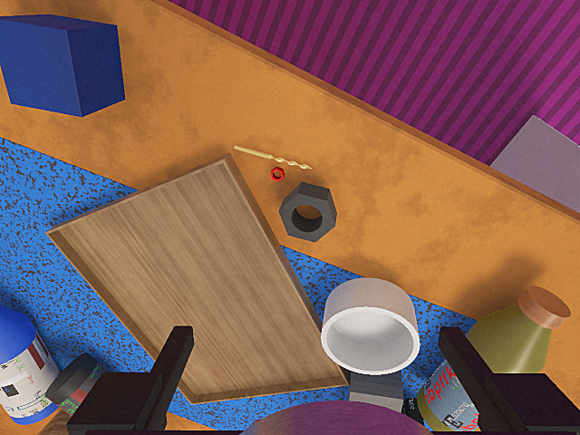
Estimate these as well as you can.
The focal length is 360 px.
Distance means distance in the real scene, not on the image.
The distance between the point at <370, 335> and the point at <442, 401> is 8.0 centimetres.
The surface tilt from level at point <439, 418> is 38°.
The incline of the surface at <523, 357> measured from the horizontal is 25°.
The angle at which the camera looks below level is 58°.
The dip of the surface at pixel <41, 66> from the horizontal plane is 0°.
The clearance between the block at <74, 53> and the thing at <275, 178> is 12.2 centimetres.
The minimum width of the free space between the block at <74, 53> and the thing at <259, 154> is 8.9 centimetres.
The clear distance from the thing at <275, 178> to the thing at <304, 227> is 1.3 centimetres.
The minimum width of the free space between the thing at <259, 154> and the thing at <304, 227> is 1.2 centimetres.
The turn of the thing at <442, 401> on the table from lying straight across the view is 74°.
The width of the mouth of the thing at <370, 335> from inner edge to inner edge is 7.2 centimetres.
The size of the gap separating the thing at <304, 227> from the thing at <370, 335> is 5.8 centimetres.
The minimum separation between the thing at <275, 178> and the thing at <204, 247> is 2.3 centimetres.
